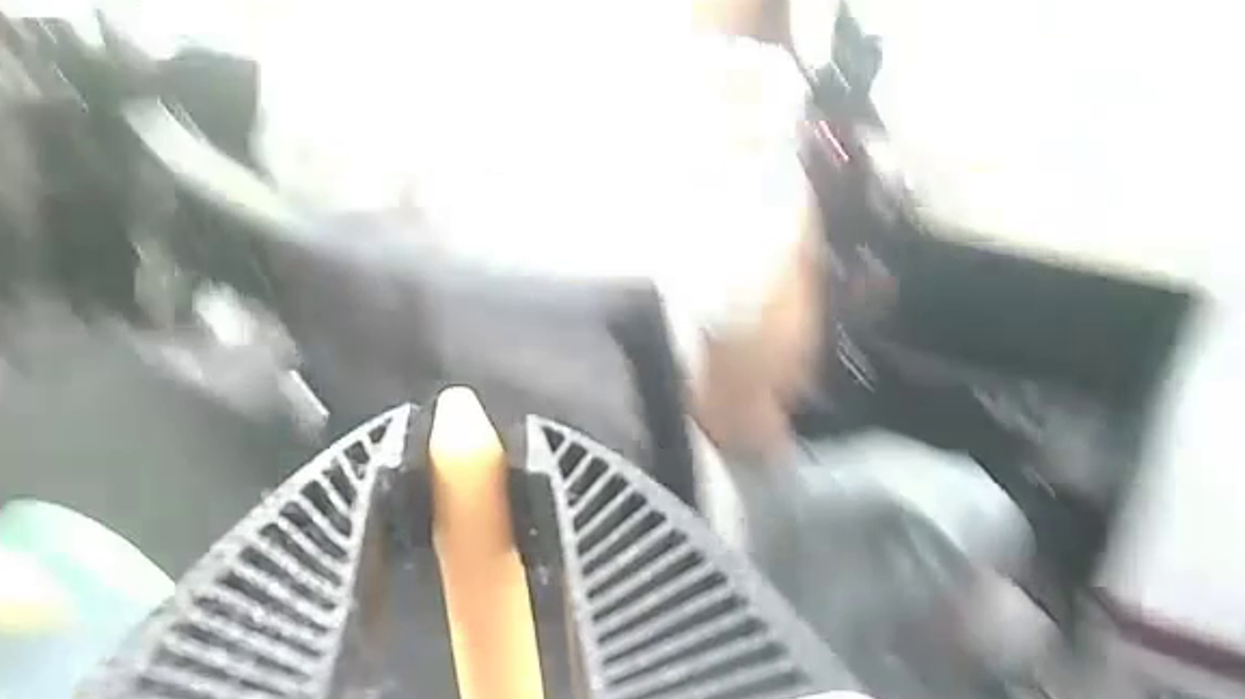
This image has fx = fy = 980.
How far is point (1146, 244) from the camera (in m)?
1.165
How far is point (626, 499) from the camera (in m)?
0.108
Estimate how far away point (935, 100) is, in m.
1.284
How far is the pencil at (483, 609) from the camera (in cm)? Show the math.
True span ≈ 1.2 cm
Opposite edges: (447, 616), (530, 602)
Apparent span = √((530 − 447)² + (616 − 602)²) = 84 px
Distance = focal length × true span / apparent span = 980 × 1.2 / 84 = 14.0 cm
